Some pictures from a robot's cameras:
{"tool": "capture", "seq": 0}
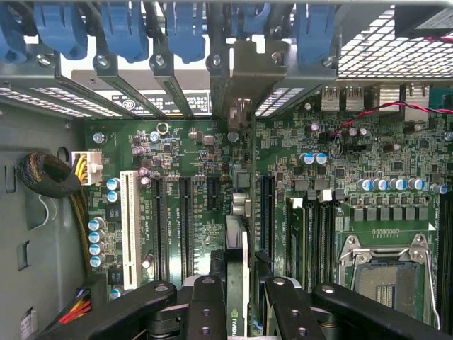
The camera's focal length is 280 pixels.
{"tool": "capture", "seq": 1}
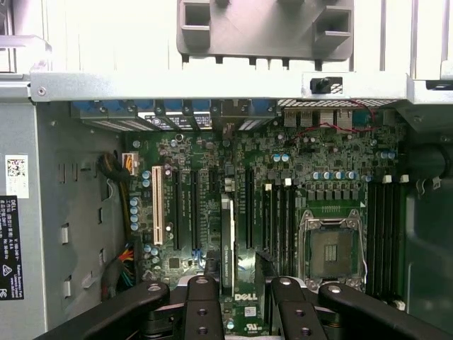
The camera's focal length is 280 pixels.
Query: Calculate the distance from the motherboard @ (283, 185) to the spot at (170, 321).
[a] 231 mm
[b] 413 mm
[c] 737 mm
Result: [a] 231 mm
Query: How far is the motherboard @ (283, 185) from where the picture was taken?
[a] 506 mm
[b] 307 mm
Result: [b] 307 mm
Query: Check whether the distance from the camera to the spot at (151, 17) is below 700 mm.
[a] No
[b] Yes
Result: [b] Yes
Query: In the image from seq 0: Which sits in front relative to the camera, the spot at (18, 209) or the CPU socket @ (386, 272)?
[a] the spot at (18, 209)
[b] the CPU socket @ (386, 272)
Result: [a] the spot at (18, 209)
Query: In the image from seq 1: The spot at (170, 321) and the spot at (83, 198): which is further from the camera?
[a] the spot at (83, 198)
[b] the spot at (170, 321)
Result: [a] the spot at (83, 198)
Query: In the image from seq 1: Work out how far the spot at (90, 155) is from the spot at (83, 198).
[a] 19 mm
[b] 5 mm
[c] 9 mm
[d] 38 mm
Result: [d] 38 mm
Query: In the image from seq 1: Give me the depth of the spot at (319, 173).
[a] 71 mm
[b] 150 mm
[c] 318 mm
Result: [c] 318 mm
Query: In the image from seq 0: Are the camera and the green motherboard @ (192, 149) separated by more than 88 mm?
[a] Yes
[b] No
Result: [a] Yes
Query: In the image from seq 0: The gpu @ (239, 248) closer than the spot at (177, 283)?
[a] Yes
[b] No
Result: [a] Yes
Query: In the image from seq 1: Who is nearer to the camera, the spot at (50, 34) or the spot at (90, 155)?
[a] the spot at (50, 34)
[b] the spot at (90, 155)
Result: [b] the spot at (90, 155)
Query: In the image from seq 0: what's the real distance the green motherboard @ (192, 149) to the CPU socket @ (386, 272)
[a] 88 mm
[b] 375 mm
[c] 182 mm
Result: [c] 182 mm
